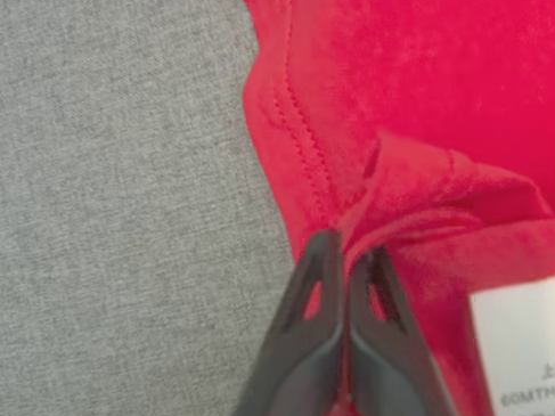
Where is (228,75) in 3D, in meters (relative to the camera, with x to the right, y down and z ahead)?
(-0.014, -0.039, 0.166)

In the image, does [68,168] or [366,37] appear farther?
[68,168]

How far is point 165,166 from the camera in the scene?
6.74 inches

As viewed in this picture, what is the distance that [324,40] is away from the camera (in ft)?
0.52

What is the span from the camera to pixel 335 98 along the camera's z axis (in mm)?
157

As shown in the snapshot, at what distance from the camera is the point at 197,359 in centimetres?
16.8

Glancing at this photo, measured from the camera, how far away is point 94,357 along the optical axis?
0.18m

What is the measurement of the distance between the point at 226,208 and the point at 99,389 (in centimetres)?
7.1

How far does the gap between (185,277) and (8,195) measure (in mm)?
68

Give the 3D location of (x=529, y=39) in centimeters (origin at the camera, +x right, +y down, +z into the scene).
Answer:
(6.8, -4.6, 14.6)

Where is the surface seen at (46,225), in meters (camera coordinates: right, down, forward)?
(-0.073, 0.005, 0.184)

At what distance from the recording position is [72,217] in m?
0.18

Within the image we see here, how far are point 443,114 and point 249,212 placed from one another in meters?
0.06

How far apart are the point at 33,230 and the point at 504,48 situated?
15.3 centimetres

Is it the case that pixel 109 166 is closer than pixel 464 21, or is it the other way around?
pixel 464 21

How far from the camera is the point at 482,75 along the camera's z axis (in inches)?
5.85

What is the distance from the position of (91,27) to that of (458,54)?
11.3 centimetres

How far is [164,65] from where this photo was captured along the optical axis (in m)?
0.17

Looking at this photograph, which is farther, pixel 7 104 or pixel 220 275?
pixel 7 104

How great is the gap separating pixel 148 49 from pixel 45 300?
86mm

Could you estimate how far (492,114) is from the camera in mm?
147
